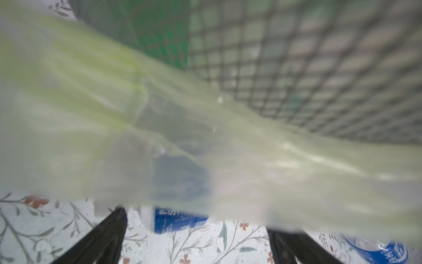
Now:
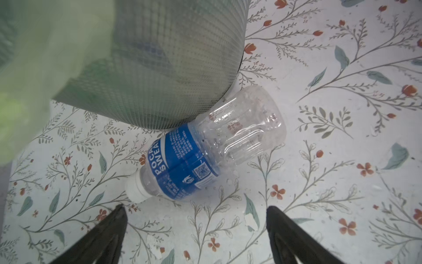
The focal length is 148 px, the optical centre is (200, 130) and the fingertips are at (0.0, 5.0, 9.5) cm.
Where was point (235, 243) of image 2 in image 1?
[204, 262]
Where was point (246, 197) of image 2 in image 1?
[223, 223]
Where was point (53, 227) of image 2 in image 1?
out of view
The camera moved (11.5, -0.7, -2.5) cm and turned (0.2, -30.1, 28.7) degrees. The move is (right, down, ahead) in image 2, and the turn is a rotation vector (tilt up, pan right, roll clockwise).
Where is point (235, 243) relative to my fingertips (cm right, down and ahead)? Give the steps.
Same point in image 1: (204, 262)
Lens distortion: small
Corrected for the turn = (204, 262) rotated by (-0.2, 30.1, -28.7) degrees = (382, 260)
Parallax in x = 382 - 235 = 147 px
Pixels from centre = 382 - 200 = 182 px
Depth = (focal length * move right - pixels from centre * move ahead) / parallax = (148 * 11.5 - 182 * (-2.5)) / 147 = (1702 - (-455)) / 147 = 2157 / 147 = 14.7 cm
Right of the camera ~ 3.5 cm
Down from the camera ~ 10.6 cm
From the fingertips = (right, down, depth) - fingertips = (3.5, 10.6, 14.7) - (0.0, 5.0, 9.5) = (3.5, 5.6, 5.2) cm
Is that point where the fingertips would close? no
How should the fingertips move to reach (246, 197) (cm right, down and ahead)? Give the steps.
Same point in image 1: (223, 223)
Lens distortion: small
Corrected for the turn = (223, 223) rotated by (-0.2, 30.1, -28.7) degrees = (384, 205)
Parallax in x = 384 - 246 = 138 px
Pixels from centre = 384 - 200 = 184 px
Depth = (focal length * move right - pixels from centre * move ahead) / parallax = (148 * 11.5 - 184 * (-2.5)) / 138 = (1702 - (-460)) / 138 = 2162 / 138 = 15.7 cm
Right of the camera ~ 4.9 cm
Down from the camera ~ 6.6 cm
From the fingertips = (right, down, depth) - fingertips = (4.9, 6.6, 15.7) - (0.0, 5.0, 9.5) = (4.9, 1.6, 6.2) cm
Is that point where the fingertips would close? no
